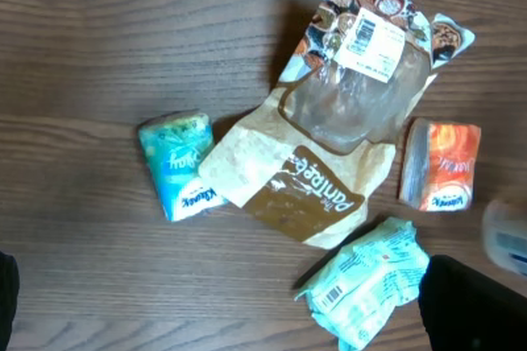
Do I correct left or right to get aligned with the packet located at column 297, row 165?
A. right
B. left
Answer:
A
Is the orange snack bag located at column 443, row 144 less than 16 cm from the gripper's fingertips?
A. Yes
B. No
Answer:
B
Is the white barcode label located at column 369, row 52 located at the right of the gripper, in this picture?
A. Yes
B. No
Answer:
A
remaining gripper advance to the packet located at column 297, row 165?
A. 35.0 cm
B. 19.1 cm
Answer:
B
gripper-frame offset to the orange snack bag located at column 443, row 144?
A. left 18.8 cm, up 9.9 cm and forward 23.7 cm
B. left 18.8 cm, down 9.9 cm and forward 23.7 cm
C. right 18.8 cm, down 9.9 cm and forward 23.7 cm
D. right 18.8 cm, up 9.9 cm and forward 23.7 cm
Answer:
C
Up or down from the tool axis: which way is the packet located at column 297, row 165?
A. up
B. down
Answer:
B
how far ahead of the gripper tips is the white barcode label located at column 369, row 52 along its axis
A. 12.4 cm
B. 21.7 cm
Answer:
B
